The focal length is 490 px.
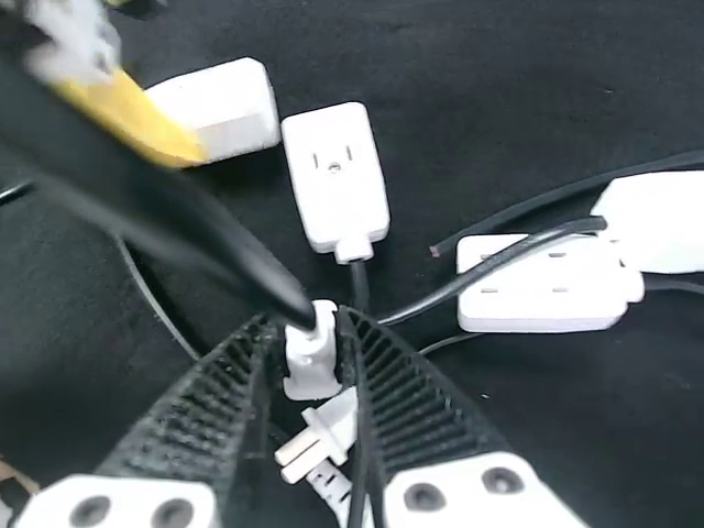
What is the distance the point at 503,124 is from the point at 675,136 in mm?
64

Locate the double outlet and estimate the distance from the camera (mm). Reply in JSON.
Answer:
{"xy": [545, 284], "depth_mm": 155}

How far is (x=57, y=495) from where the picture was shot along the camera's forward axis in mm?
73

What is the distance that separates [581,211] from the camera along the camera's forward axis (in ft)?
0.59

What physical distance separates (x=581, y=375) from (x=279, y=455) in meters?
0.10

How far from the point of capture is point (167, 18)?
0.656 ft

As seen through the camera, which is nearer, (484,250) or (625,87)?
(484,250)

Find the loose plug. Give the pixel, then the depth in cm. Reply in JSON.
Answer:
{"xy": [321, 432], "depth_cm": 15.8}

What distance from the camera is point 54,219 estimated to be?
0.19m

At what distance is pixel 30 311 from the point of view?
182 mm

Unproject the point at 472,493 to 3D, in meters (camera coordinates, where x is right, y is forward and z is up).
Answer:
(0.017, 0.076, -0.035)

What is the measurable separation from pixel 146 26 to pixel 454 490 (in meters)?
0.20

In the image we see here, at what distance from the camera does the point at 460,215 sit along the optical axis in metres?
0.18

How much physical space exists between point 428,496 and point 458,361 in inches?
3.85

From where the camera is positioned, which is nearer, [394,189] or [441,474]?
[441,474]

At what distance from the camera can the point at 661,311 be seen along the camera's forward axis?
0.17m

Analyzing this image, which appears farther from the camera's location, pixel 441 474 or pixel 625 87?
pixel 625 87

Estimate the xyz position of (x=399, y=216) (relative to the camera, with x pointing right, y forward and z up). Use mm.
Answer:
(14, 184, 18)

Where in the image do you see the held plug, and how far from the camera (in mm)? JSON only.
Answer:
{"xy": [310, 354], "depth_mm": 125}

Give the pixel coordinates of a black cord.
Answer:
(199, 243)

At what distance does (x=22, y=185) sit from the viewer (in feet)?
0.62
